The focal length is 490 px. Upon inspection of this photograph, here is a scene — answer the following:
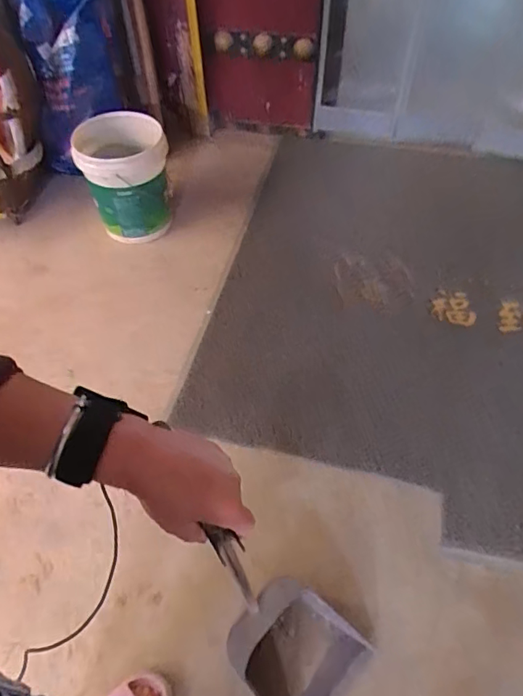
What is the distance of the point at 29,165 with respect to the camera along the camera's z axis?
1858 millimetres

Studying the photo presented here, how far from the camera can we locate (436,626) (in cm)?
106.6

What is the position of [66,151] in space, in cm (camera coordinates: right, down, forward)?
(-68.2, -68.6, 170.0)

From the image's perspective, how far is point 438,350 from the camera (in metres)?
1.49

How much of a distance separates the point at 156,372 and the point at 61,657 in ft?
2.51

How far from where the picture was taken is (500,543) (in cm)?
116.5

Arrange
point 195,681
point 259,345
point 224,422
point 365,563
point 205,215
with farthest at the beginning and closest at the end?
1. point 205,215
2. point 259,345
3. point 224,422
4. point 365,563
5. point 195,681

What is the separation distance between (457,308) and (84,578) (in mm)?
1323

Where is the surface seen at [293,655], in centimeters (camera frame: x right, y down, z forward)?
(6.9, 65.4, 103.5)

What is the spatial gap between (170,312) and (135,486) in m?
1.27

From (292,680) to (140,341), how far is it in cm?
102.1

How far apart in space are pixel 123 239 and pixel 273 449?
1.01 m

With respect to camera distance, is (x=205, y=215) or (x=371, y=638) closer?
(x=371, y=638)

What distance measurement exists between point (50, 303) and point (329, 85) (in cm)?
128.4

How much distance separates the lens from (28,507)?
1.22m

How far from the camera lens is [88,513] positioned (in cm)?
120.3

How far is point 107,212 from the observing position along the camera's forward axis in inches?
69.83

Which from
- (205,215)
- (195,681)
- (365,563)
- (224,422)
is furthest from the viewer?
(205,215)

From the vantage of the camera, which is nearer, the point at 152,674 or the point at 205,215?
the point at 152,674

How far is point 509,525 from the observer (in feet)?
3.89

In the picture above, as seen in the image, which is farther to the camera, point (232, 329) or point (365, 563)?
point (232, 329)

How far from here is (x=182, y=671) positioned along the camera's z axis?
101.9cm

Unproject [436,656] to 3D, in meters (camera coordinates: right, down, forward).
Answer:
(0.373, 0.656, 1.034)
